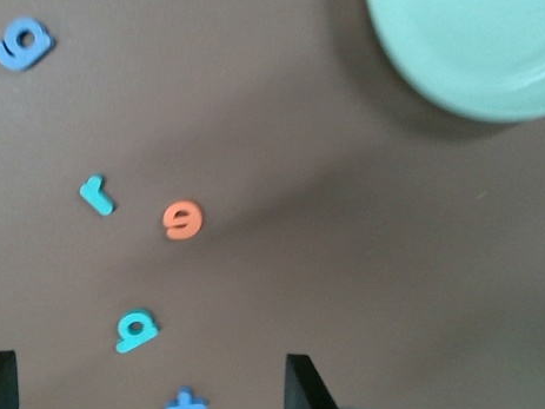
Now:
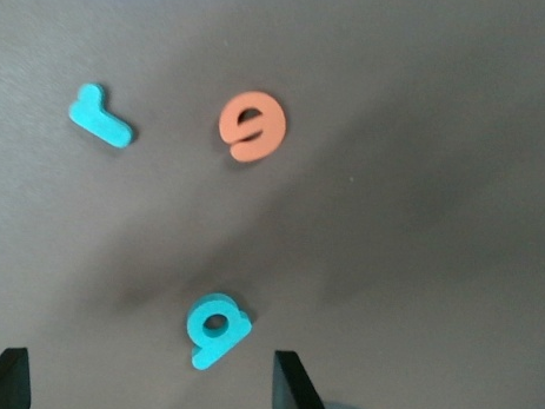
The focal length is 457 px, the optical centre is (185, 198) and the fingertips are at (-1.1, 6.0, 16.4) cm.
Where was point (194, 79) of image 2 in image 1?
[155, 185]
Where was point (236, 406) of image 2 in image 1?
[137, 379]
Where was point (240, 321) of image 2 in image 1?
[151, 328]
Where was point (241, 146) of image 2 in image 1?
[173, 230]
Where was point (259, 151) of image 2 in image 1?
[183, 235]
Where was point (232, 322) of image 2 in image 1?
[146, 328]
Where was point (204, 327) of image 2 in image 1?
[128, 328]
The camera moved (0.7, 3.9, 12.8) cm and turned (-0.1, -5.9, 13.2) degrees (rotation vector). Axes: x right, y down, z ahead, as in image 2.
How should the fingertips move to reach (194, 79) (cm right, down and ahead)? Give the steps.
Match in image 1: (155, 185)
Lens distortion: small
Without the rotation = (155, 185) rotated by (0.1, 5.9, -13.2) degrees = (199, 186)
Shift in y = 186 - 79 = 107 px
Pixels from centre = 186 - 198 = -12 px
Depth = (focal length × move down - pixels from centre × move ahead) / shift = (457 × 3.9 - (-12) × 12.8) / 107 = (1782.3 - (-153.6)) / 107 = 1935.9 / 107 = 18.1 cm
Right of the camera = (x - centre x) × depth / focal length = (194 - 185) × 18.1 / 457 = 0.4 cm
Down from the camera = (y - centre y) × depth / focal length = (79 - 198) × 18.1 / 457 = -4.7 cm
Offset = (right, down, depth) - fingertips = (0.4, -4.7, 18.1) - (-1.1, 6.0, 16.4) = (1.5, -10.7, 1.7) cm
Would closing now pinch that exact spot? no
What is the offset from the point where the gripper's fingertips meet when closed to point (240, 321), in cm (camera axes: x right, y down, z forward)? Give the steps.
Match in image 1: (151, 328)
Lens distortion: small
Without the rotation = (151, 328) rotated by (0.1, 5.9, -13.2) degrees = (228, 326)
Shift in x = 228 - 240 = -12 px
Pixels from centre = 228 - 185 = 43 px
Depth = (focal length × move right - pixels from centre × move ahead) / shift = (457 × 0.7 - 43 × 12.8) / (-12) = (319.9 - 550.4) / (-12) = -230.5 / (-12) = 19.2 cm
Right of the camera = (x - centre x) × depth / focal length = (240 - 185) × 19.2 / 457 = 2.3 cm
Down from the camera = (y - centre y) × depth / focal length = (321 - 198) × 19.2 / 457 = 5.2 cm
Offset = (right, down, depth) - fingertips = (2.3, 5.2, 19.2) - (-1.1, 6.0, 16.4) = (3.4, -0.8, 2.8) cm
Would closing now pinch that exact spot? no
